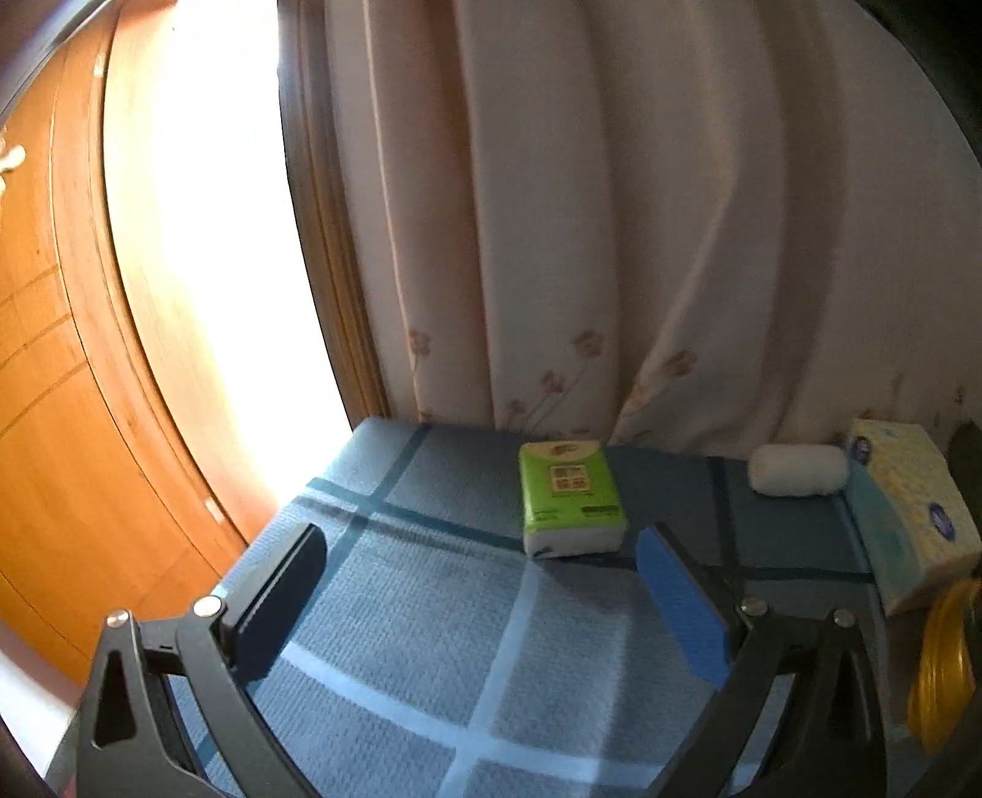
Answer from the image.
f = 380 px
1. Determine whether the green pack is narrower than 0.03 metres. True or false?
False
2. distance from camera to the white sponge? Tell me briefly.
The camera sees the white sponge at a depth of 0.167 metres.
